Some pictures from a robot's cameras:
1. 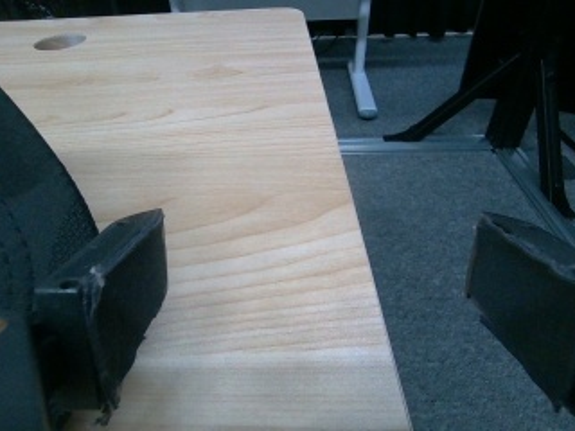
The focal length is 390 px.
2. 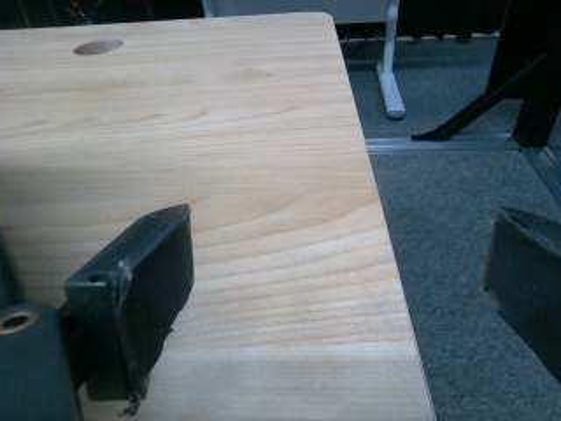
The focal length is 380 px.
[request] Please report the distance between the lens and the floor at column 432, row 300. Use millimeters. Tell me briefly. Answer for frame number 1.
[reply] 920 mm, roughly.
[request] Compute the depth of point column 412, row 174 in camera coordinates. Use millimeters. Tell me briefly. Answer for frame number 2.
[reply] Depth: 1240 mm.
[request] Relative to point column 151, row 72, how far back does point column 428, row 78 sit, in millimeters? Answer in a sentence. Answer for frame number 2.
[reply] My estimate is 1437 mm.
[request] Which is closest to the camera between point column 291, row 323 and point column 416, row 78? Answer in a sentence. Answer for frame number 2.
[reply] The closer one is point column 291, row 323.
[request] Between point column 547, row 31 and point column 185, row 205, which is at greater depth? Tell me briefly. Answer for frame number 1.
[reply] Farther: point column 547, row 31
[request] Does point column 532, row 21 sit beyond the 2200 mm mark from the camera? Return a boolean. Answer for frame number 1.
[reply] false
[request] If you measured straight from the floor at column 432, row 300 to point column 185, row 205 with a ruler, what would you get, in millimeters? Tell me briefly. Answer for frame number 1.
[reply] Best guess: 848 mm.
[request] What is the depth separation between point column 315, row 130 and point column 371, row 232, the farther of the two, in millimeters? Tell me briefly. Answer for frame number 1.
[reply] 843 mm behind.
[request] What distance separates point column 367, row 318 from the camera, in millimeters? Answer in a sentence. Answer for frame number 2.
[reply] It's 143 mm away.
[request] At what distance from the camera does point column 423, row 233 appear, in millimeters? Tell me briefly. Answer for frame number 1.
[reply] Estimated at 1077 mm.
